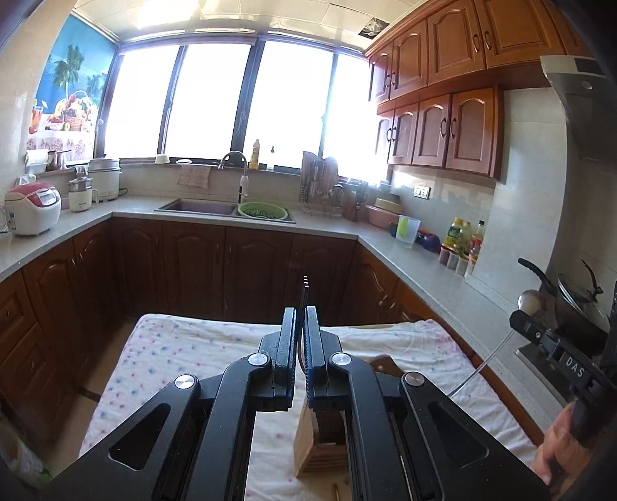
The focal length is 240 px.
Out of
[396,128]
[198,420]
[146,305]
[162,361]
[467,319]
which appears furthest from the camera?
[396,128]

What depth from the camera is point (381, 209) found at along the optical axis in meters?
1.596

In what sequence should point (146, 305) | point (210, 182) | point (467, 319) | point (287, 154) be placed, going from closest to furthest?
point (467, 319)
point (146, 305)
point (210, 182)
point (287, 154)

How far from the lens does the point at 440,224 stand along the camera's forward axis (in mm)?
1297

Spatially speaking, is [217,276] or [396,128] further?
[396,128]

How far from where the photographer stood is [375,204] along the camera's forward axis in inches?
66.58

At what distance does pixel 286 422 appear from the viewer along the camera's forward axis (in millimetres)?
299

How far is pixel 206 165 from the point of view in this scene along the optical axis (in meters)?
1.547

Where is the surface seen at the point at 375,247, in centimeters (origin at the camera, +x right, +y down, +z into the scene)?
(37.8, -2.9, 111.4)

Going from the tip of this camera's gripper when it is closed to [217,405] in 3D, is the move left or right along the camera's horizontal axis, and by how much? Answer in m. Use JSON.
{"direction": "left", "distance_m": 0.022}

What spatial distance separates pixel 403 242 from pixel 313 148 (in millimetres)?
1061

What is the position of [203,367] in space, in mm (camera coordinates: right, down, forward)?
(-169, 206, 370)

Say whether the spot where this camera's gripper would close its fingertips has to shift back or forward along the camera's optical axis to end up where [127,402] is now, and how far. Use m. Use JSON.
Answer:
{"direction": "forward", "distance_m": 0.117}

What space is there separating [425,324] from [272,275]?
2.884ft

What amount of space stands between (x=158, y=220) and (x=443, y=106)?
1.612m

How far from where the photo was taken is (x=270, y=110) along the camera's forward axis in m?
1.644

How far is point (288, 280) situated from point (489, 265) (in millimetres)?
1024

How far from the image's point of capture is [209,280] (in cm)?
126.6

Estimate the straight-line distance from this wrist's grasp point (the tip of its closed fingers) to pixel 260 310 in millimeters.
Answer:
1303

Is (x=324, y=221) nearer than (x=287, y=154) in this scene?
Yes

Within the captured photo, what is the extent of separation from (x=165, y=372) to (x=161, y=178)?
1619 mm

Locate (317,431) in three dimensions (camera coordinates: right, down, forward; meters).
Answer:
(0.019, 0.164, 0.175)

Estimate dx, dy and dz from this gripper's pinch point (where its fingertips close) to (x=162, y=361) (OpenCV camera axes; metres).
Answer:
(-0.246, 0.165, 0.225)

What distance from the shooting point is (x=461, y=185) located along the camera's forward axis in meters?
1.128

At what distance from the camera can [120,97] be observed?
132.3 cm

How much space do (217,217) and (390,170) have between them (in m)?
1.534

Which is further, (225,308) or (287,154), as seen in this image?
(287,154)
